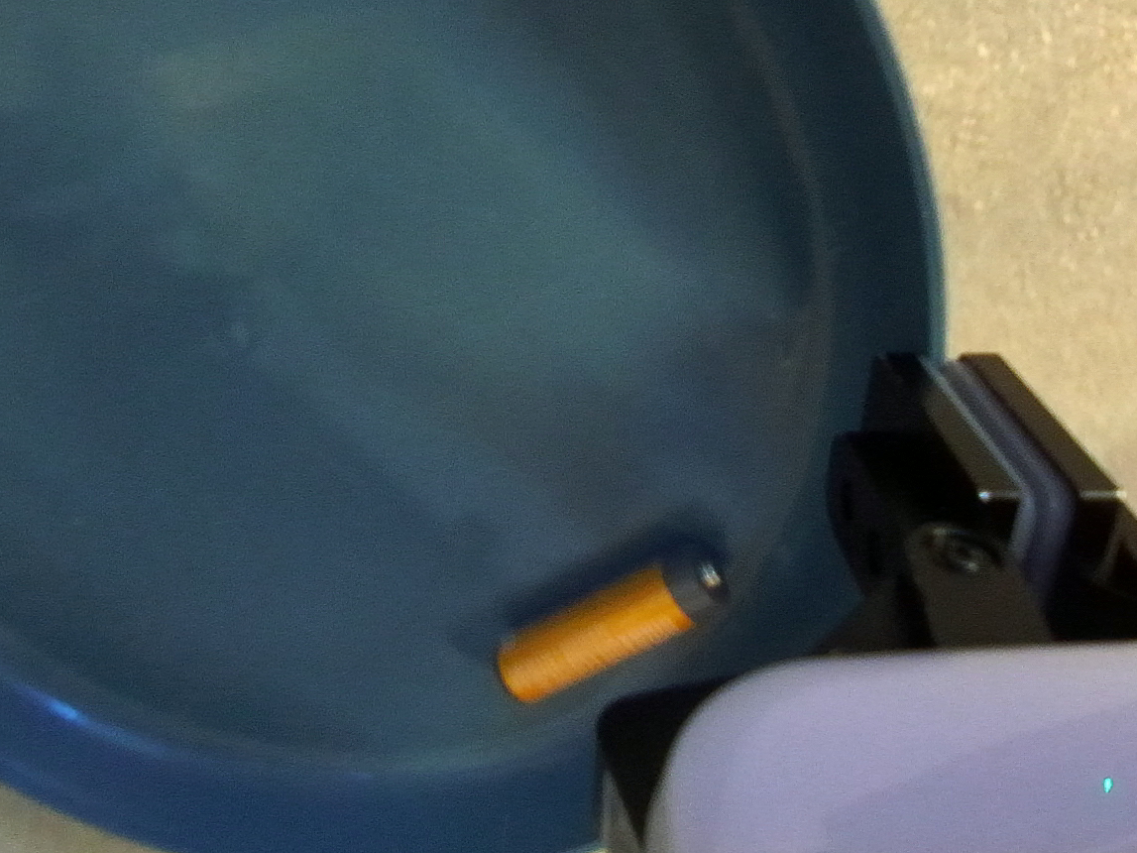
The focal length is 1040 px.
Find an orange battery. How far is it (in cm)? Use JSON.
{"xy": [649, 603], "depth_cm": 22.1}
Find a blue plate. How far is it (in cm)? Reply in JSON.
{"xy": [260, 239], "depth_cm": 20.7}
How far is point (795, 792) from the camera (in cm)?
7.1
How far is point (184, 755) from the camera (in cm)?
26.0
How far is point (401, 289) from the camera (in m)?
0.21
